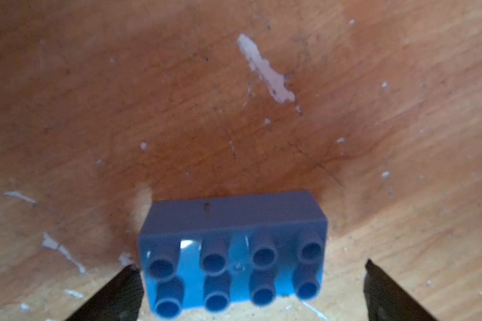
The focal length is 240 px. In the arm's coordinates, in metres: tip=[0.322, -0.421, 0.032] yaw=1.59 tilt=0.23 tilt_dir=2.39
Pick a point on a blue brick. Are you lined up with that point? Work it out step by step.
Blue brick: pixel (225, 250)
Going straight down, the gripper lands at: (249, 276)
Offset right in the picture ~ -0.010 m
Offset up in the picture ~ 0.022 m
Picture right, in the arm's axes = (cos(yaw), sin(yaw)) = (cos(1.59), sin(1.59)) = (-0.019, 1.000)
Picture up, in the arm's axes = (-sin(yaw), cos(yaw)) = (-1.000, -0.019)
Move = offset right * picture right + offset up * picture up = -0.010 * (-0.019, 1.000) + 0.022 * (-1.000, -0.019) = (-0.022, -0.010) m
Goal = tip + move = (0.322, -0.421) + (-0.022, -0.010) = (0.300, -0.431) m
Length of the move = sqrt((-0.022)**2 + (-0.010)**2) = 0.024 m
Lined up (within 0.02 m)? 0.024 >= 0.02, so no
